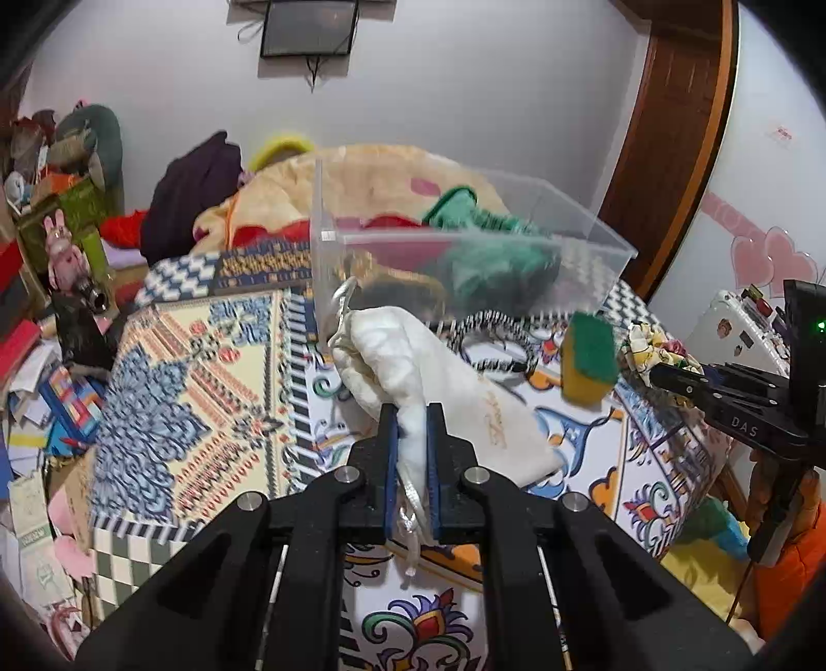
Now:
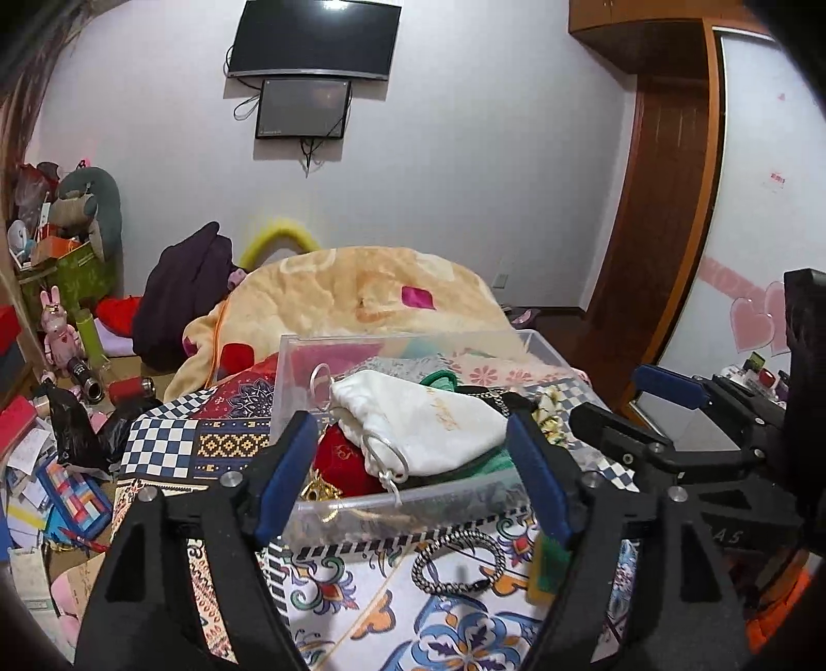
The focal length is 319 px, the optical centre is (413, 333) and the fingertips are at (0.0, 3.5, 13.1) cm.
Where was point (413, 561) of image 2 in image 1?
[445, 345]
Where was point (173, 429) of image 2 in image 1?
[194, 261]
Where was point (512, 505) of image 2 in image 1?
[536, 312]
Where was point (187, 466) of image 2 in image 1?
[208, 286]
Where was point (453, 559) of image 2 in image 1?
[485, 348]
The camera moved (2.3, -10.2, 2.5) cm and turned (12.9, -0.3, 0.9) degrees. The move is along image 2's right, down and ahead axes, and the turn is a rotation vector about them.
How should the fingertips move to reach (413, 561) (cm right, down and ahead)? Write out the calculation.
Same point in image 1: (445, 345)
Lens distortion: too large to triangulate
Depth ≈ 17.9 cm
Right of the camera ≈ 0.0 cm
Down from the camera ≈ 15.7 cm
Offset = (right, down, depth) - fingertips = (0.0, 15.7, 17.9) - (0.0, 3.5, 13.1) = (0.0, 12.2, 4.8) cm
Between the fingers? no
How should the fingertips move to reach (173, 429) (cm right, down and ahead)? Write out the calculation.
Same point in image 1: (194, 261)
Lens distortion: too large to triangulate
Depth ≈ 23.1 cm
Right of the camera ≈ -23.1 cm
Down from the camera ≈ 9.2 cm
Offset = (right, down, depth) - fingertips = (-23.1, 9.2, 23.1) - (0.0, 3.5, 13.1) = (-23.1, 5.7, 10.0) cm
Between the fingers? no
